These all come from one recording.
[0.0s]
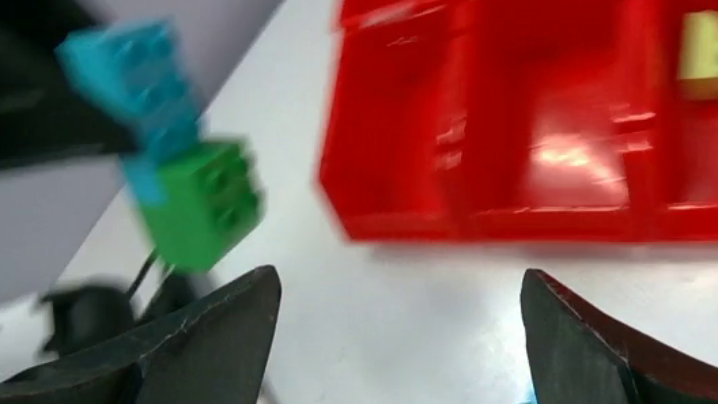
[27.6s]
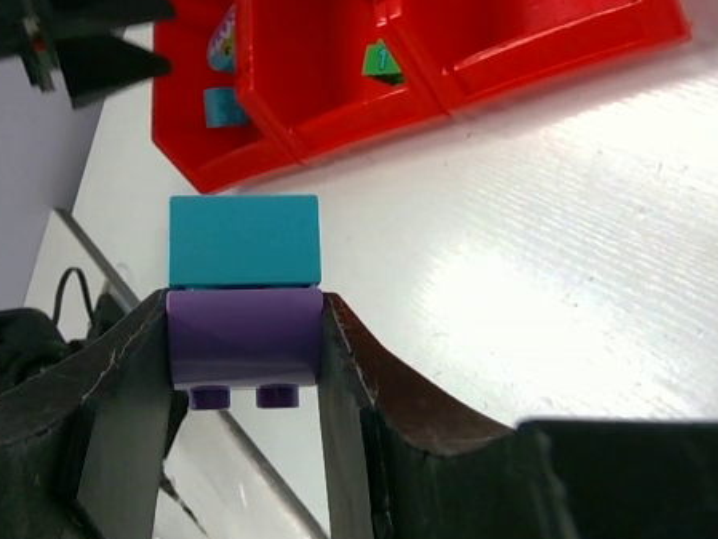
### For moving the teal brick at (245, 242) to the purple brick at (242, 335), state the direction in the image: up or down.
Down.

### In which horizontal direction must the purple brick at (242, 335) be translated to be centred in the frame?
Right.

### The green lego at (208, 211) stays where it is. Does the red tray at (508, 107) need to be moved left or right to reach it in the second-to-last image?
Left.

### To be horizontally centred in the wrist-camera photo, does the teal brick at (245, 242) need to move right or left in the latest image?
Right.

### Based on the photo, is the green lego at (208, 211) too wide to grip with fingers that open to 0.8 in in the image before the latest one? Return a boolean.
True

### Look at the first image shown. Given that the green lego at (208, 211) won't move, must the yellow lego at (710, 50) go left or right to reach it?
Left.

